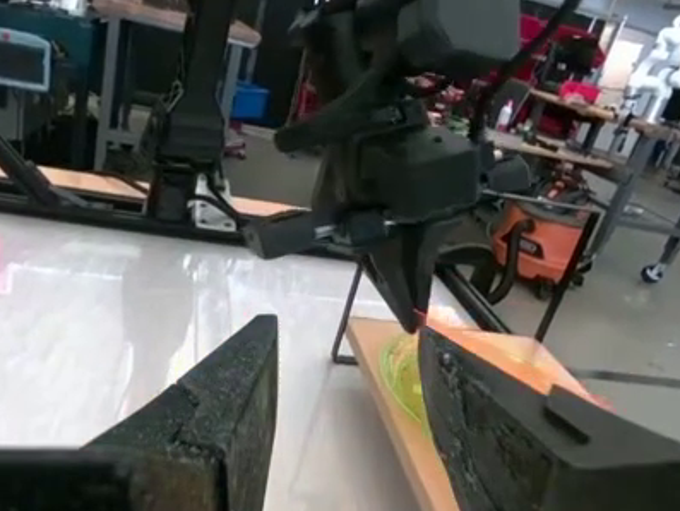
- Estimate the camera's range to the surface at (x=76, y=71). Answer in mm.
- 2314mm.
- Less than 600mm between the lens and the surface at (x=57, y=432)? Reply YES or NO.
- YES.
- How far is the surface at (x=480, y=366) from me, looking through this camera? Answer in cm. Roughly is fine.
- 8cm.
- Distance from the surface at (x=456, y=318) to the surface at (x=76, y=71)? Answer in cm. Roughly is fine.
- 229cm.
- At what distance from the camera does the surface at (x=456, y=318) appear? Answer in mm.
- 645mm.
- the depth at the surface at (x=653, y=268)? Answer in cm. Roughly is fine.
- 354cm.
